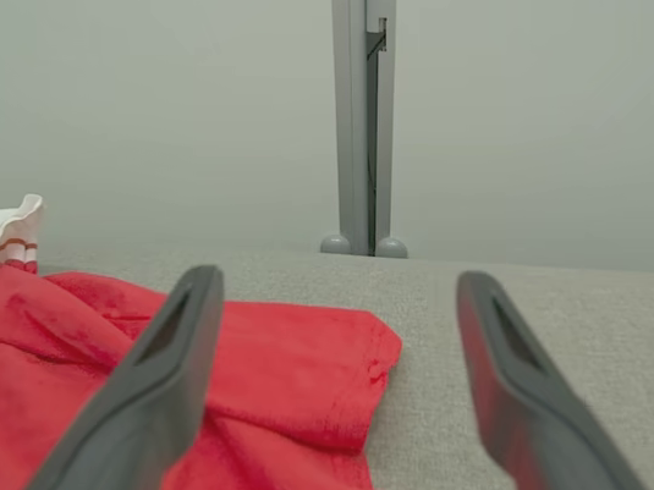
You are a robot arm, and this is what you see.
<question>Is the spot at (262,18) at a shallower depth than the spot at (199,204)? True or false?</question>
<answer>true</answer>
<question>Tell me the distance from the camera to the spot at (432,154). Report lengths in inches. Tell me briefly.</question>
<answer>That's 27 inches.</answer>
<question>How far is it from the spot at (432,154) over to the spot at (275,418) (inches)? Tell me briefly.</question>
<answer>The distance is about 19 inches.</answer>
<question>Report the point-to-point distance between the spot at (262,18) and the spot at (199,204). Report lengths in inches. Tell me briefly.</question>
<answer>Roughly 10 inches in a straight line.</answer>
<question>Tell me which of the spot at (146,262) and the spot at (22,375) is more distant from the lens. Tell me briefly.</question>
<answer>The spot at (146,262) lies farther out.</answer>
